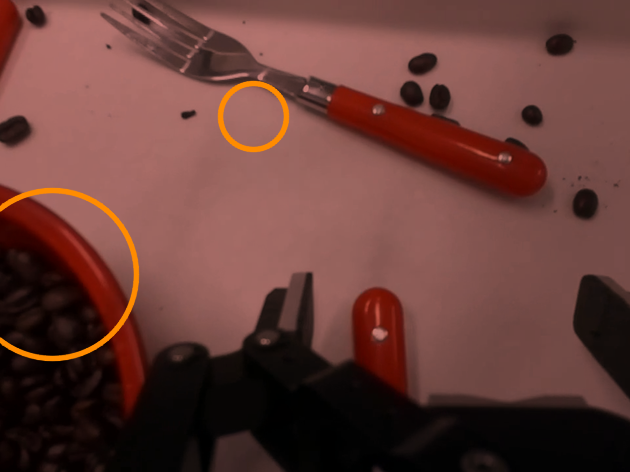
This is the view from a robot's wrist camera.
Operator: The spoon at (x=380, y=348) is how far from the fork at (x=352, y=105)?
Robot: 93 millimeters.
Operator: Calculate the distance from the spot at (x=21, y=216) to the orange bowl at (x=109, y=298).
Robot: 34 millimeters.
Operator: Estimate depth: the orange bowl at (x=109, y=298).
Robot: 131 millimeters.
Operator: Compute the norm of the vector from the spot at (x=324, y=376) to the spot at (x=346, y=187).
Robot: 104 millimeters.
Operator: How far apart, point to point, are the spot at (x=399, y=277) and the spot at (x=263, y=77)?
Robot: 102 millimeters.
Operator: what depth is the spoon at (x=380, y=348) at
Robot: 159 millimeters.
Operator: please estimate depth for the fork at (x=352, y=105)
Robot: 186 millimeters.
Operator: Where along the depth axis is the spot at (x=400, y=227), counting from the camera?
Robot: 181 millimeters.
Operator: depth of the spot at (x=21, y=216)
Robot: 137 millimeters.
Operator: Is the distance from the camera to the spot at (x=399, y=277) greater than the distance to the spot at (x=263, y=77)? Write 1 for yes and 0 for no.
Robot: 0
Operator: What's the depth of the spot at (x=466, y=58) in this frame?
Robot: 199 millimeters.
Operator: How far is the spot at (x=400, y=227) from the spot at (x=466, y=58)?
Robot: 81 millimeters.
